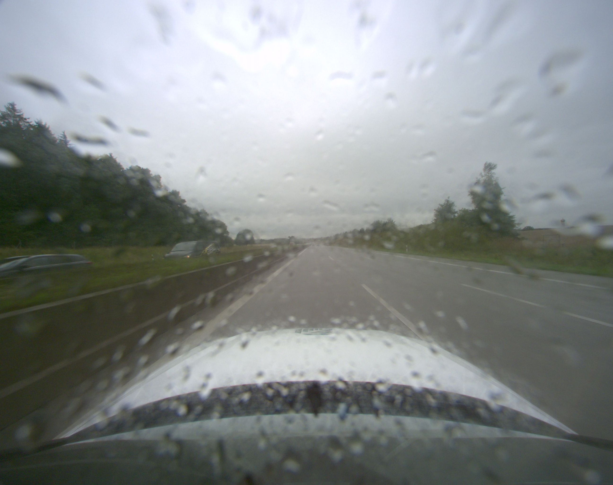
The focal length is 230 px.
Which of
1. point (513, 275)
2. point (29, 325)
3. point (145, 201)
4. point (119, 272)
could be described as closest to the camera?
point (29, 325)

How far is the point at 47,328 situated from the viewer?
2412 millimetres

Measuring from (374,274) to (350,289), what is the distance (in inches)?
149

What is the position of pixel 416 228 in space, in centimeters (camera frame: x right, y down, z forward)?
(2442, -293, 5292)

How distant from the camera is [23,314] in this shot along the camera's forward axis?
231cm

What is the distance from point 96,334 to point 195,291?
253 cm

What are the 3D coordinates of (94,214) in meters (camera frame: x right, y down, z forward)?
(-36.93, -4.56, 39.21)

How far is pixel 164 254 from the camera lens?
40105 millimetres

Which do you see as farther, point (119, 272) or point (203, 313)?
point (119, 272)

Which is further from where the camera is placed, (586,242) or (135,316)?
(586,242)

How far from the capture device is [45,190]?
33.7 m

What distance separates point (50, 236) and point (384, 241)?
63.4 m

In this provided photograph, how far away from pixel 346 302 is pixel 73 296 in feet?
16.4

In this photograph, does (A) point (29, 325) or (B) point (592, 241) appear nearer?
(A) point (29, 325)

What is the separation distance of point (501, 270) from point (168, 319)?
46.8 feet

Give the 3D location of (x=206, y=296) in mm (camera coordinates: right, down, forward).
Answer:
(-2546, 1337, 5599)

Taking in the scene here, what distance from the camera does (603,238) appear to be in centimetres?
1653

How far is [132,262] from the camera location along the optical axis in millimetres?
7058

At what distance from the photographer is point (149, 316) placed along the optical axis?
3.84 metres

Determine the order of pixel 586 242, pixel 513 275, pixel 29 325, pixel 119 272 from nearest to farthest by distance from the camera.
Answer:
pixel 29 325 < pixel 119 272 < pixel 513 275 < pixel 586 242

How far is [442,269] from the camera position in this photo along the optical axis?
1247 cm

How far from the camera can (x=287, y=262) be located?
1799 centimetres

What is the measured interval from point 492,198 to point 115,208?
222 ft
